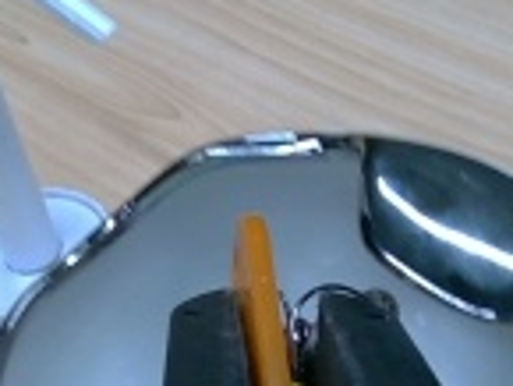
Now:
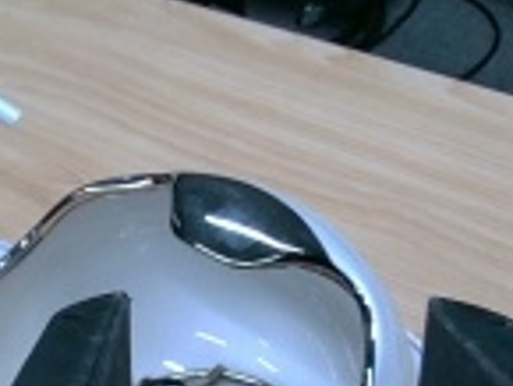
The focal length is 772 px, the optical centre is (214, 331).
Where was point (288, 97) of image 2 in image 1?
[447, 16]
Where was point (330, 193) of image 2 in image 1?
[505, 149]
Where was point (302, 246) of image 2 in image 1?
out of view
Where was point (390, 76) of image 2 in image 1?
out of view
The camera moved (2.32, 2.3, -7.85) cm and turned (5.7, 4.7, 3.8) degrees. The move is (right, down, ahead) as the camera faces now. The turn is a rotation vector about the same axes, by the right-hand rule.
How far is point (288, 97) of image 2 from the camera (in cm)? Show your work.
In image 1: (447, 16)
Lens distortion: small
With the camera's turn undone = (447, 16) rotated by (-5.7, -4.7, -3.8) degrees = (355, 96)
Parallax in x = 355 - 288 = 67 px
Pixels from centre = 355 - 214 = 141 px
Depth = (focal length × move right - pixels from centre × move ahead) / parallax = (772 × 2.32 - 141 × (-7.85)) / 67 = (1791.04 - (-1106.85)) / 67 = 2897.89 / 67 = 43.3 cm
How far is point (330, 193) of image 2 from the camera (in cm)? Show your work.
In image 1: (505, 149)
Lens distortion: small
With the camera's turn undone = (505, 149) rotated by (-5.7, -4.7, -3.8) degrees = (420, 216)
Parallax in x = 420 - 330 = 90 px
Pixels from centre = 420 - 214 = 206 px
Depth = (focal length × move right - pixels from centre × move ahead) / parallax = (772 × 2.32 - 206 × (-7.85)) / 90 = (1791.04 - (-1617.1)) / 90 = 3408.14 / 90 = 37.9 cm
